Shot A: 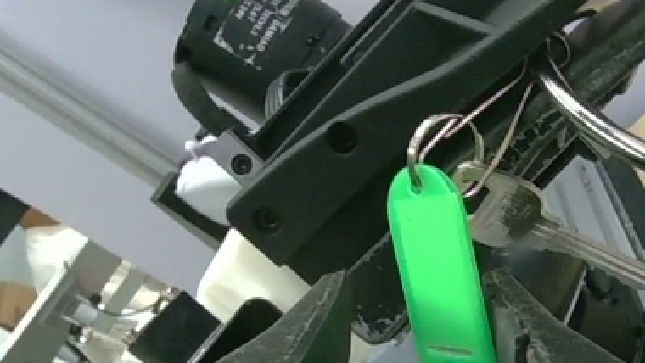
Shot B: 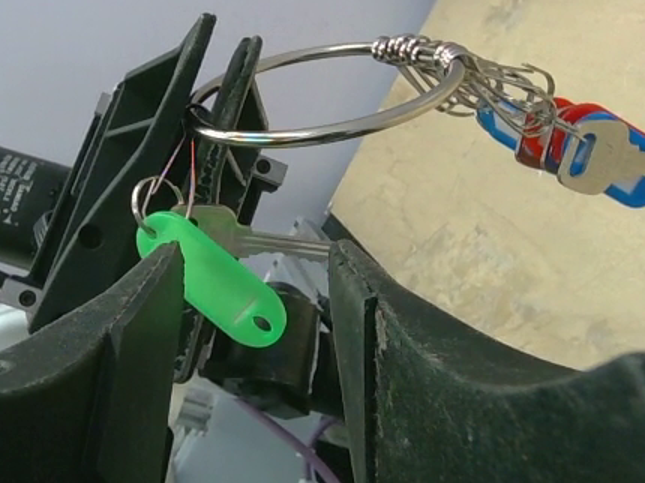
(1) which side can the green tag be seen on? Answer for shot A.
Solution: Right.
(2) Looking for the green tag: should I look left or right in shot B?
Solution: Left.
